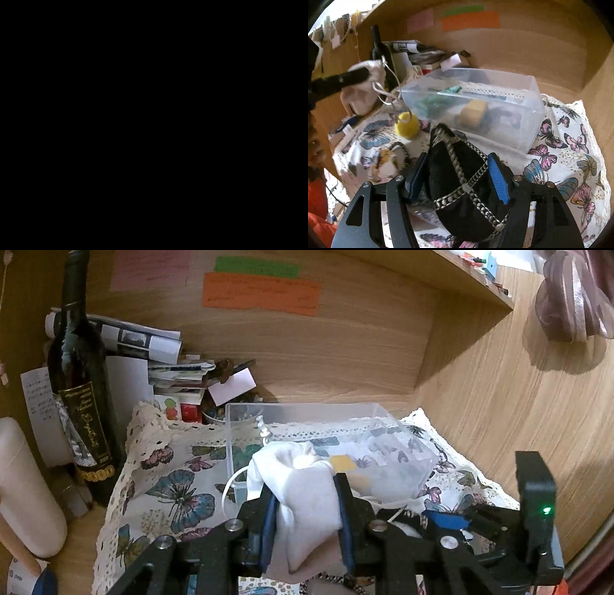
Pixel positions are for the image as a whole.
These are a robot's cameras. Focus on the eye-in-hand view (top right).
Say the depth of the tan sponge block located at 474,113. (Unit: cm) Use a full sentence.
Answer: Along the camera's viewing axis, the tan sponge block located at 474,113 is 16.1 cm out.
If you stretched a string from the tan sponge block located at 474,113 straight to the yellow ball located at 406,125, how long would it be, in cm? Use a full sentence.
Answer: The tan sponge block located at 474,113 and the yellow ball located at 406,125 sit about 11.4 cm from each other.
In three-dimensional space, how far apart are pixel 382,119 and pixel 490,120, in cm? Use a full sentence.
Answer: The distance from pixel 382,119 to pixel 490,120 is 25.2 cm.
